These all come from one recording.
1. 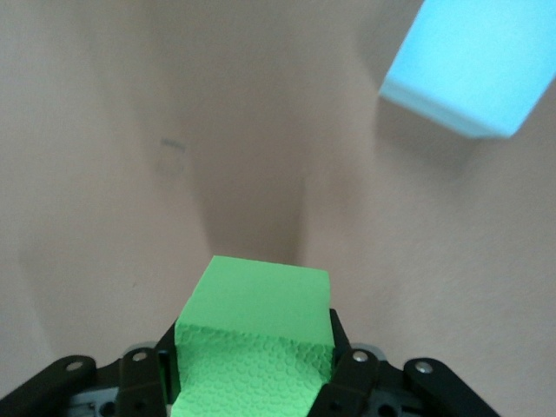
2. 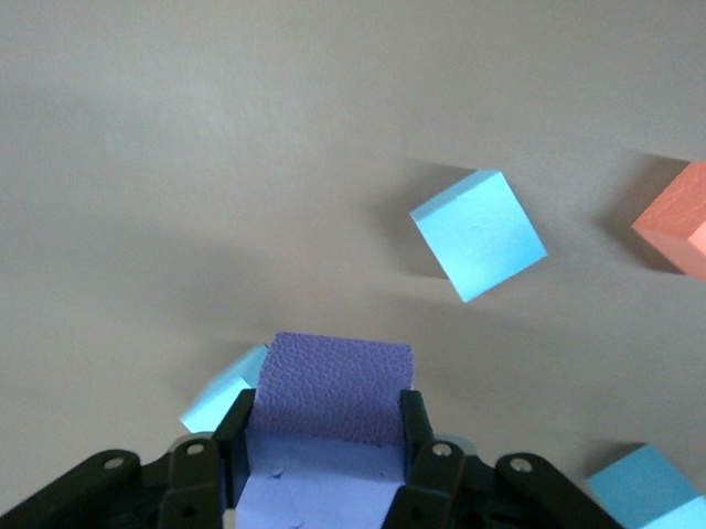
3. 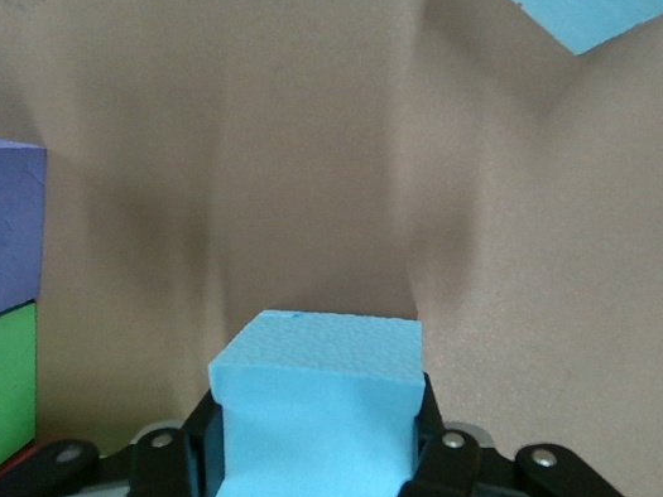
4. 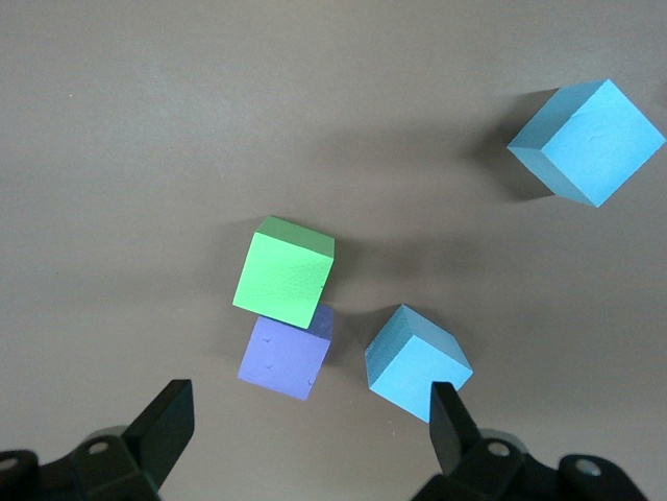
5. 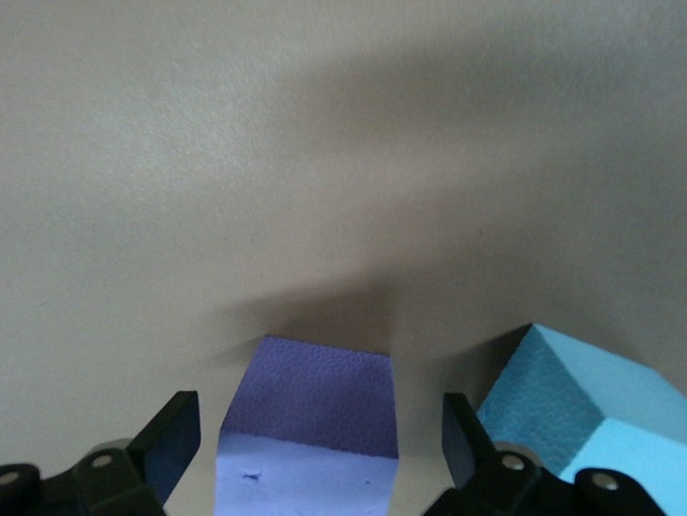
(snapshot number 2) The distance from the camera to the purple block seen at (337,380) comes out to 0.158 m.
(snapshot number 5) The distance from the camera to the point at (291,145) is 0.159 m.
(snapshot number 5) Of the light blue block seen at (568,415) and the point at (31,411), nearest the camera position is the light blue block seen at (568,415).
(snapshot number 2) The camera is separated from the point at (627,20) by 0.288 m.
